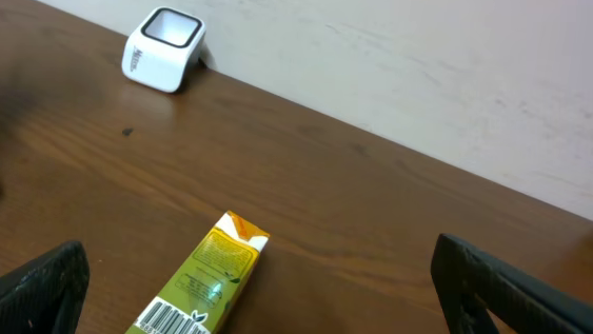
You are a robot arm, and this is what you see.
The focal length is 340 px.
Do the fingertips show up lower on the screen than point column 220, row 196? yes
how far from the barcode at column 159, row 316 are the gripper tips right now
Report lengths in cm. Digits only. 11.7
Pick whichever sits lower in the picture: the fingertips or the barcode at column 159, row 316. the barcode at column 159, row 316
